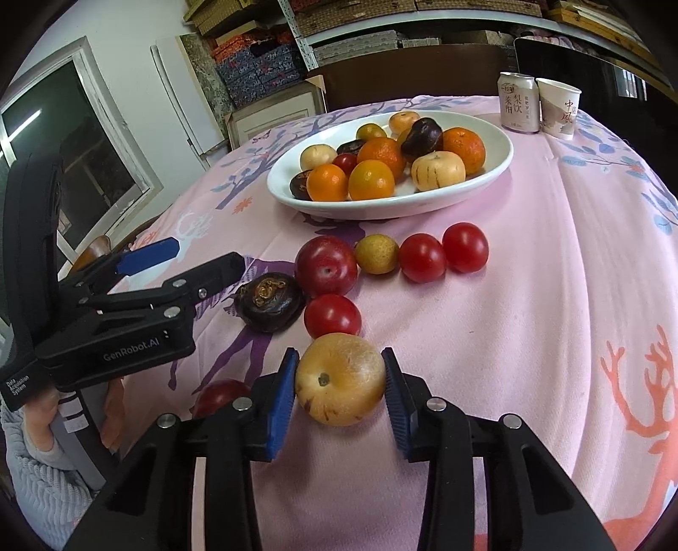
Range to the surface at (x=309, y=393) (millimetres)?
About 101 mm.
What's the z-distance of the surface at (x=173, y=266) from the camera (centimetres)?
About 27.5 cm from the camera.
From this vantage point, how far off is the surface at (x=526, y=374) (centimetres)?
9.7 cm.
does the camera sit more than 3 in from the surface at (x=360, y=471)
yes
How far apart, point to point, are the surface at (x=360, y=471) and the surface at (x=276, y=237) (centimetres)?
Approximately 20.0 cm.
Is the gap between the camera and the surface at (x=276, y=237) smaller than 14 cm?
no
